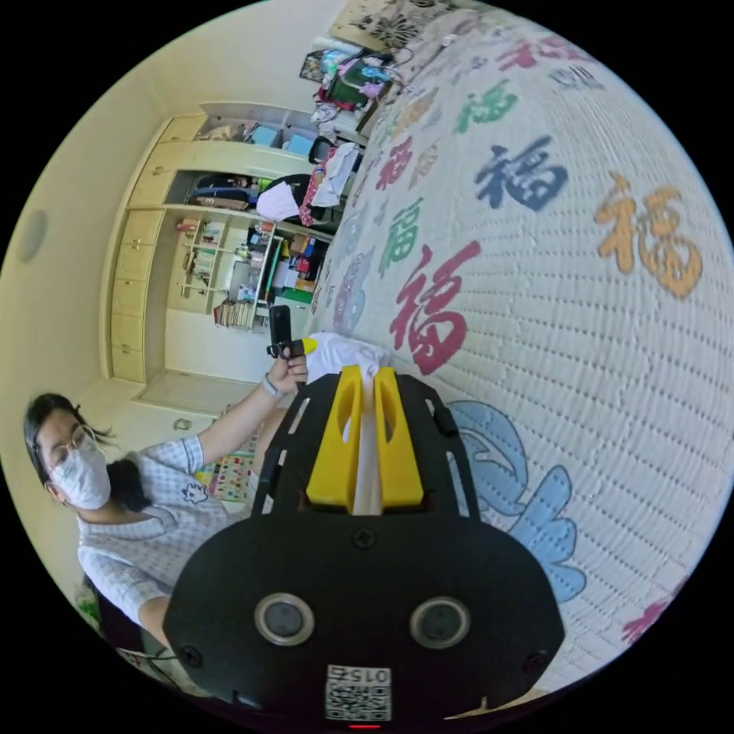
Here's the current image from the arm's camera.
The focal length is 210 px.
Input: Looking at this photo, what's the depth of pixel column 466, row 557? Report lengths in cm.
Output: 3.9
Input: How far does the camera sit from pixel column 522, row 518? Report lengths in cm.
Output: 8.3
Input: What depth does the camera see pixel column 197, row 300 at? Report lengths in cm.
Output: 220.1
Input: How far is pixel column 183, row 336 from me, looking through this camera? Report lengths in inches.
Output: 90.9
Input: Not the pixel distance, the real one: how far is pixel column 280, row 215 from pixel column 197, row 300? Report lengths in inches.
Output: 73.1
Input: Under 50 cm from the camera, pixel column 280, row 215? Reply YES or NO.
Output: NO
